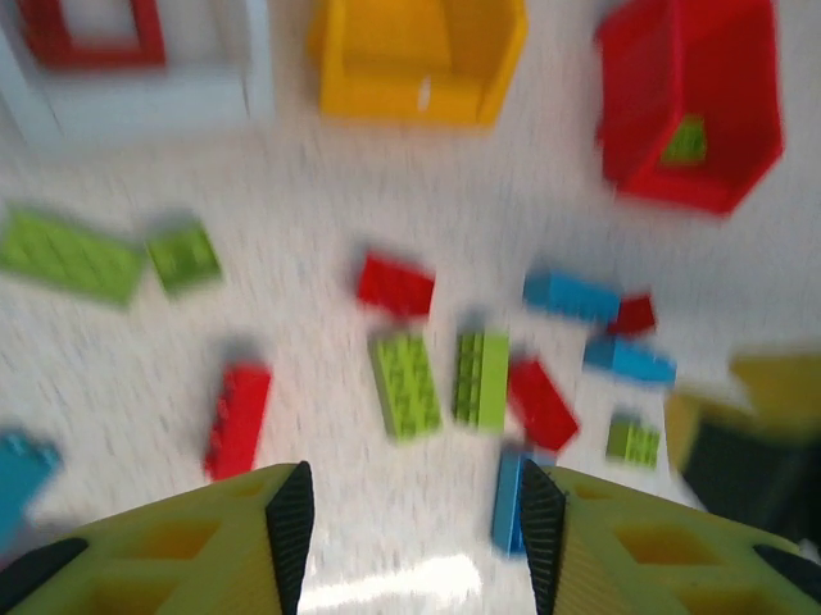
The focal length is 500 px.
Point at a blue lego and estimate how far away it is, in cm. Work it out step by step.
Location: (552, 291)
Edges: (525, 284), (619, 308)
Size in pixels = sqrt((619 - 525)**2 + (308 - 284)**2) = 97 px
True size ~ 7.0 cm
Depth = focal length * true size / size in pixels = 500 * 7.0 / 97 = 36.1 cm
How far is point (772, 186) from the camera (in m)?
0.50
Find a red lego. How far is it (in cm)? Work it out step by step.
Location: (246, 383)
Edges: (217, 418), (260, 428)
Size in pixels = sqrt((260 - 217)**2 + (428 - 418)**2) = 44 px
True size ~ 2.3 cm
Depth = focal length * true size / size in pixels = 500 * 2.3 / 44 = 26.1 cm
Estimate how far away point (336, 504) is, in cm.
30.3
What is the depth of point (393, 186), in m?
0.34
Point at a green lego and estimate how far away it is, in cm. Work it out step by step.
Location: (58, 253)
Edges: (61, 287), (80, 226)
Size in pixels = sqrt((80 - 61)**2 + (287 - 226)**2) = 64 px
True size ~ 3.3 cm
Depth = focal length * true size / size in pixels = 500 * 3.3 / 64 = 25.8 cm
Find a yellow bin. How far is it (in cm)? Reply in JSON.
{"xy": [429, 60], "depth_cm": 35.7}
